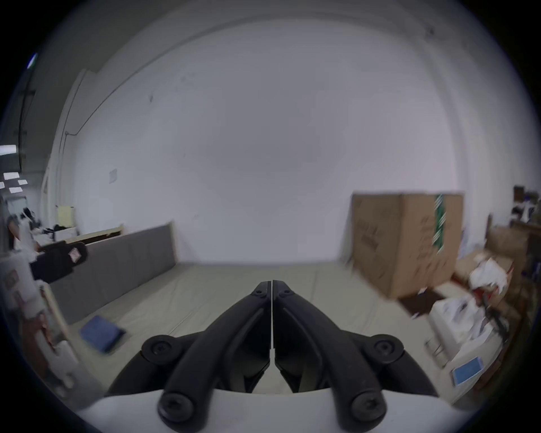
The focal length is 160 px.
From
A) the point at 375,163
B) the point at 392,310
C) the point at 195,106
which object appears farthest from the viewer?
the point at 195,106

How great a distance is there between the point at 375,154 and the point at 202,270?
1.574 meters

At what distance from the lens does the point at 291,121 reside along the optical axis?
1.054 meters

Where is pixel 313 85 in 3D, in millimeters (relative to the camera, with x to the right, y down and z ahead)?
(349, -1053, 975)

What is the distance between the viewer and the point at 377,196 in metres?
0.724

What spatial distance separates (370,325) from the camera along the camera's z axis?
437 millimetres

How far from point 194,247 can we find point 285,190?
0.909 metres

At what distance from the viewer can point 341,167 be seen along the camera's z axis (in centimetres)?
106.2

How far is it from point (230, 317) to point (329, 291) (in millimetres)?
809

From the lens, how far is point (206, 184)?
3.954 ft

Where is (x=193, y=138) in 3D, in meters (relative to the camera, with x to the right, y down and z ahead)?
(-0.656, -0.674, 1.168)

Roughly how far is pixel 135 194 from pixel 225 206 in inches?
44.88

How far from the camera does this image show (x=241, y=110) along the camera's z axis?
3.564 ft

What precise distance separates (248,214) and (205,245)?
469 mm

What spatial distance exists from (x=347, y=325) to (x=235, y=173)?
3.802 feet

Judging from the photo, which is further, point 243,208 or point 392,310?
point 243,208

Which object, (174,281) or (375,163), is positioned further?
(375,163)

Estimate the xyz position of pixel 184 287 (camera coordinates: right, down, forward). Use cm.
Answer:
(-50.9, 41.7, 80.5)

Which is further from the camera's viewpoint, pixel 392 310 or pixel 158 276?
pixel 158 276

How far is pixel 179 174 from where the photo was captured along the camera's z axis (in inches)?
48.35

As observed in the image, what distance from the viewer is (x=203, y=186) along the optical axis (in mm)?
1212

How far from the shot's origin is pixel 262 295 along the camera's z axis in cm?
8.8

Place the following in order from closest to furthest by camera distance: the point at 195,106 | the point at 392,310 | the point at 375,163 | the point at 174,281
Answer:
the point at 392,310 → the point at 174,281 → the point at 375,163 → the point at 195,106
